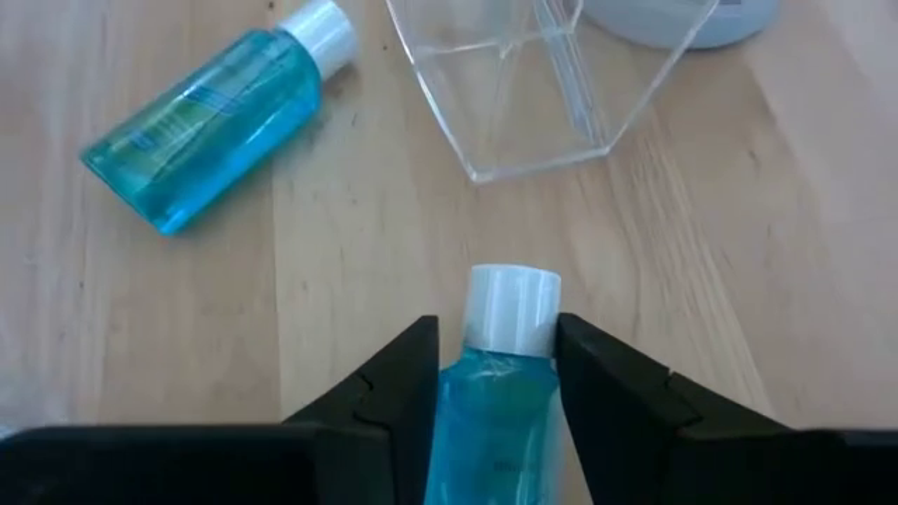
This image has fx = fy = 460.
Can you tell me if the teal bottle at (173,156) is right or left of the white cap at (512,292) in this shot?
left
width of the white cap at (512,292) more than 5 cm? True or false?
false
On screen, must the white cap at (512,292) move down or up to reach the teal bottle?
up
